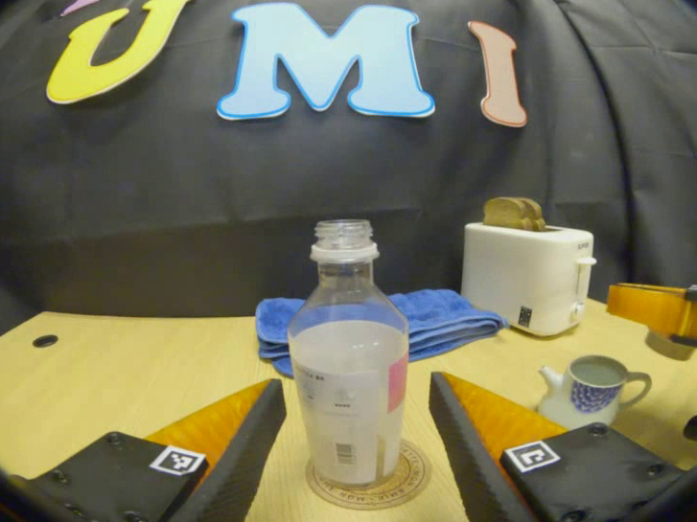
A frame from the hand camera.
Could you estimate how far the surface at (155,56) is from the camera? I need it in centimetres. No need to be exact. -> 37 cm
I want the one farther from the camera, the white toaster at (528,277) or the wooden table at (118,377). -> The white toaster
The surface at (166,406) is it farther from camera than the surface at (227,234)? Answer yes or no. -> No
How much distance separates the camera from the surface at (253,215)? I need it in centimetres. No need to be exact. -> 47 cm
